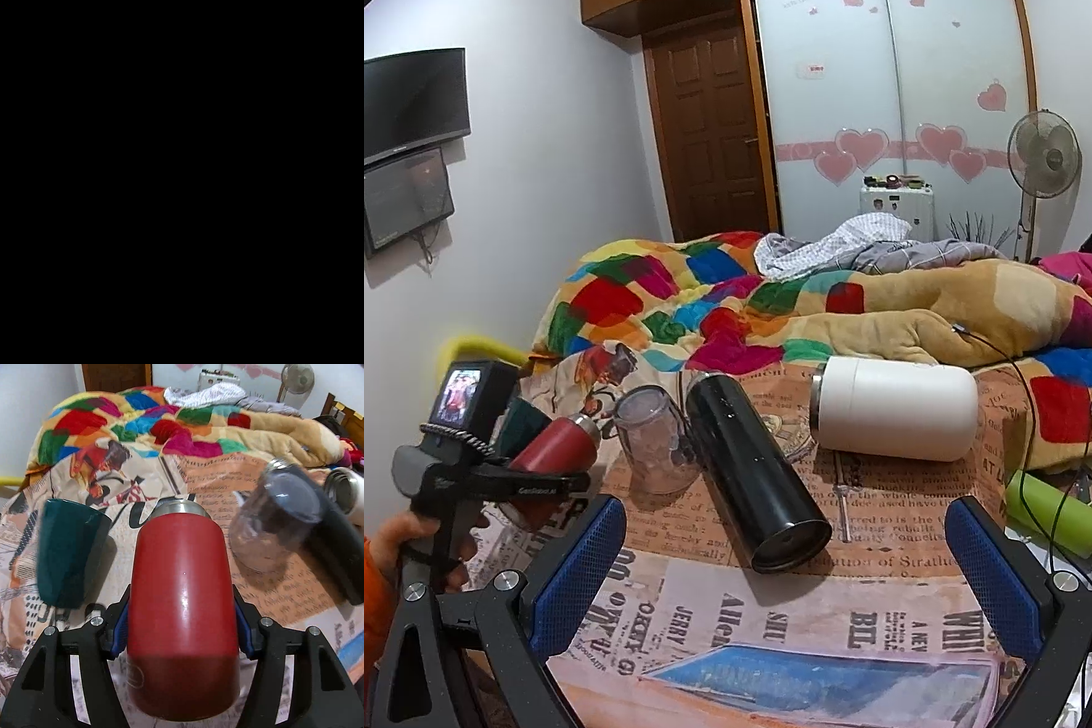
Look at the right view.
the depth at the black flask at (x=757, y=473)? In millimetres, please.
270 mm
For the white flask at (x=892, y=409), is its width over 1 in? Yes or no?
yes
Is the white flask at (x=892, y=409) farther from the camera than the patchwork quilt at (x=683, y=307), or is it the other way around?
the patchwork quilt
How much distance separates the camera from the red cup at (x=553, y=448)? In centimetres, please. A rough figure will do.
30 cm
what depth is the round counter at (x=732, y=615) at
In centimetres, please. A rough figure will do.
24 cm
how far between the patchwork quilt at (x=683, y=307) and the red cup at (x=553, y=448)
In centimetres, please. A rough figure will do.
65 cm
